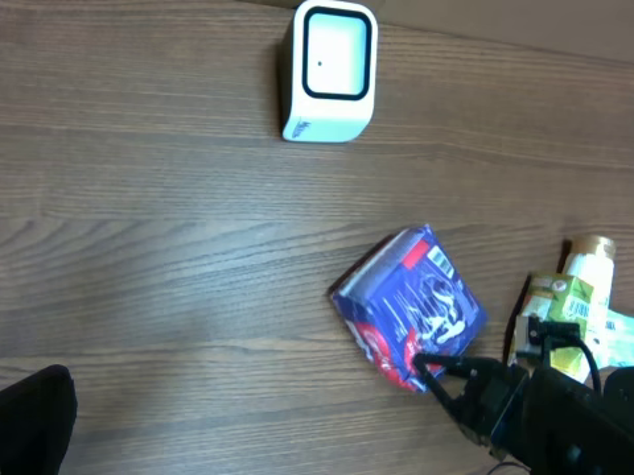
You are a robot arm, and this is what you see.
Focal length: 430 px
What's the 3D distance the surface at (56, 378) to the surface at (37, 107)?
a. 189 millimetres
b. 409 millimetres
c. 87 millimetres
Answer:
b
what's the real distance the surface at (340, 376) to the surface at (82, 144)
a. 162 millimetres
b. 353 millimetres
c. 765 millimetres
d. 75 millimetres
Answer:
b
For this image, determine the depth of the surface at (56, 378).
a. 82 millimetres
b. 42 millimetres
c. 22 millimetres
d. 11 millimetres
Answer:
a
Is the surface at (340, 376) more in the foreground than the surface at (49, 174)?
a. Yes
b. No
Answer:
b
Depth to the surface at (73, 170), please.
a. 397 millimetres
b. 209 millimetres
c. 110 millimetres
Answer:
a
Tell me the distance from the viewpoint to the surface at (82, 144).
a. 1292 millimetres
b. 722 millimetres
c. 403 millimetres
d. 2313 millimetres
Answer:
c
